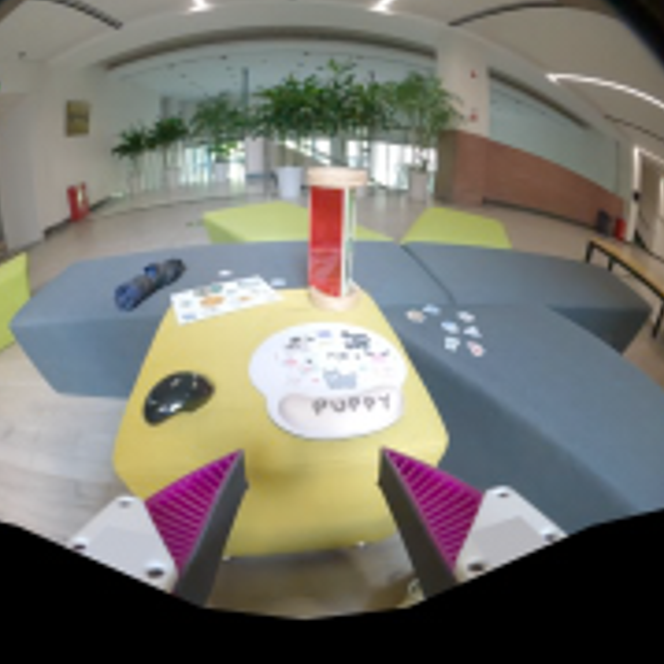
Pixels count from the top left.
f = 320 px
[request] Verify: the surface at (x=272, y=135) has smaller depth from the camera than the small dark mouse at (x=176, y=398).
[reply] no
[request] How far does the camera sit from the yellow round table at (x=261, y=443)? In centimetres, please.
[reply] 35 centimetres
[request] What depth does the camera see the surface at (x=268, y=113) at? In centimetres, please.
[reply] 323 centimetres
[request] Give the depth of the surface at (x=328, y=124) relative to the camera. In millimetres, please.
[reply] 3450 millimetres
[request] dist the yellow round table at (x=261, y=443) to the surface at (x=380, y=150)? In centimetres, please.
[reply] 533 centimetres
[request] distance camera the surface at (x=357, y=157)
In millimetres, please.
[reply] 4615 millimetres
